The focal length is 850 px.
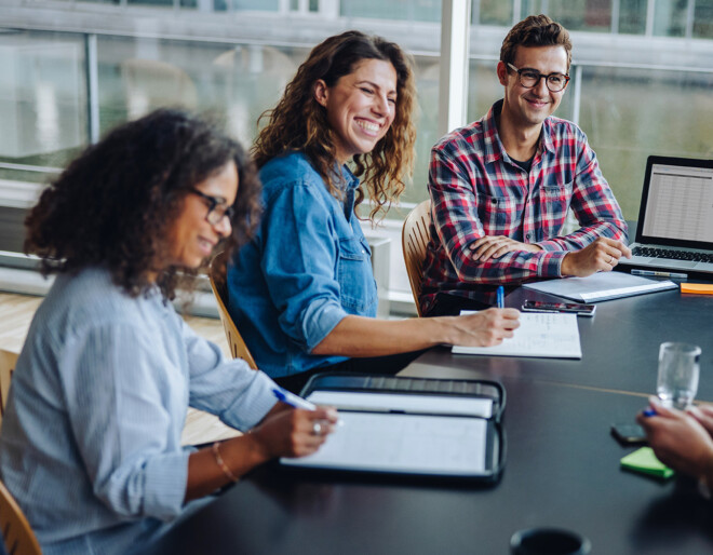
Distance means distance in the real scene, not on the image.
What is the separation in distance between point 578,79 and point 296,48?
4.44 feet

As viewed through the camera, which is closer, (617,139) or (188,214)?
(188,214)

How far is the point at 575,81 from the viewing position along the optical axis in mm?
3902

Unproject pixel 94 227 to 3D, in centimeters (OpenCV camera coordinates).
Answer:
(-38, -7, 122)

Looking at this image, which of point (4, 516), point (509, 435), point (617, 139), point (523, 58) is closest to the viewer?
point (4, 516)

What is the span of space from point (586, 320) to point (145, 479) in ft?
3.94

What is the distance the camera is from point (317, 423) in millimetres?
1222

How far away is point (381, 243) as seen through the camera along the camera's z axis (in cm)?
396

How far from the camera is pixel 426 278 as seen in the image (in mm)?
2701

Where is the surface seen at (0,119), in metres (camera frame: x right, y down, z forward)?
(-1.99, -0.88, 4.75)

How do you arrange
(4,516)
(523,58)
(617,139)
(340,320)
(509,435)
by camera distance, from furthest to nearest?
(617,139)
(523,58)
(340,320)
(509,435)
(4,516)

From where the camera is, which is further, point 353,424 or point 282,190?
point 282,190

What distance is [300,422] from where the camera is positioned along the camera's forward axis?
122 centimetres

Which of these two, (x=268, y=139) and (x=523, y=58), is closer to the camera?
(x=268, y=139)

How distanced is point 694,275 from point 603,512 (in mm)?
1506

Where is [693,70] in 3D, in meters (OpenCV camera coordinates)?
(1.46, -0.90, 3.69)

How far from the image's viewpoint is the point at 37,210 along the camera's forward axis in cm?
130

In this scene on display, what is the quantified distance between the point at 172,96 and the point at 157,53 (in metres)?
0.23

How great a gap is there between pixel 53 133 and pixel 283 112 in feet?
9.97

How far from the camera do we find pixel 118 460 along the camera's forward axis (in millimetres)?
1138

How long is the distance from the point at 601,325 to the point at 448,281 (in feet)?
2.34

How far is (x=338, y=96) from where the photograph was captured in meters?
2.02

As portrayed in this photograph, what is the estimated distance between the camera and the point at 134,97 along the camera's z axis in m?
4.46
